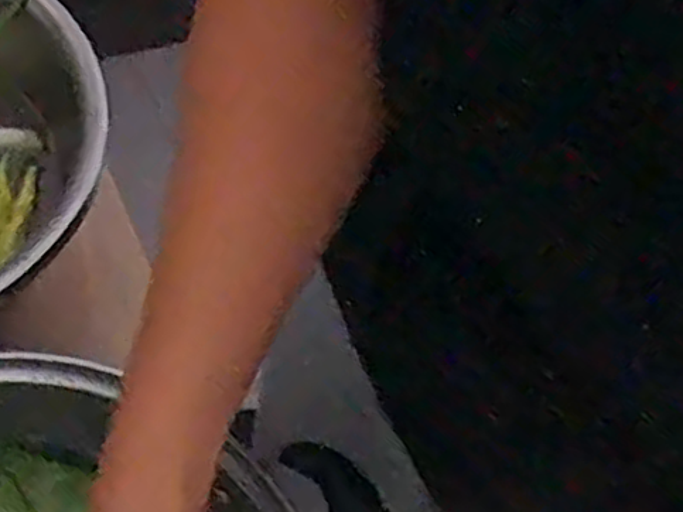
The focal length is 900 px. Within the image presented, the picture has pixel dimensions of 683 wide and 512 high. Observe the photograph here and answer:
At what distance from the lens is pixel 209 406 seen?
0.965 feet

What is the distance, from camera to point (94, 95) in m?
0.45

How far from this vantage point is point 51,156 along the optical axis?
509 mm

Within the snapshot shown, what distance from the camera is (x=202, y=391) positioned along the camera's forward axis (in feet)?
0.96

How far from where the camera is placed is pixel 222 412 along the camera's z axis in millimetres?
296

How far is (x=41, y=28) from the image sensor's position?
493mm

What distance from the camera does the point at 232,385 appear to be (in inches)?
11.79

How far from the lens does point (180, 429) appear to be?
0.944 feet
